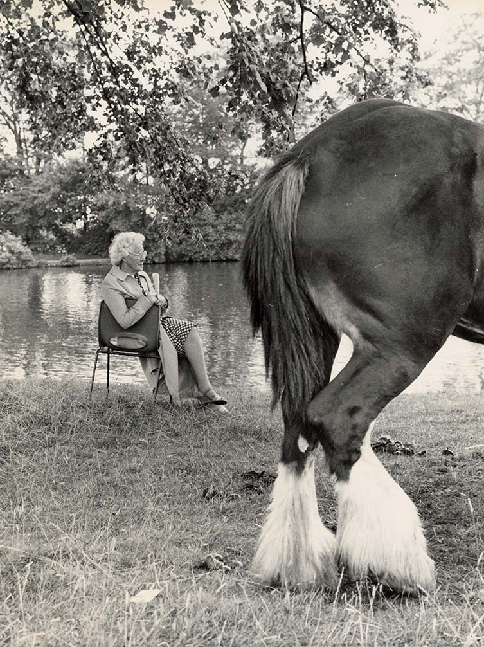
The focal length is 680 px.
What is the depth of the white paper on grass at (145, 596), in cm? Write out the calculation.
Opposite edges: (129, 599), (160, 593)
Real size ≈ 11.2 cm
Apparent size = √((160 − 129)² + (599 − 593)²) = 32 px
Distance from the camera = focal length × real size ÷ apparent size = 680 × 11.2 ÷ 32 = 238.0 cm
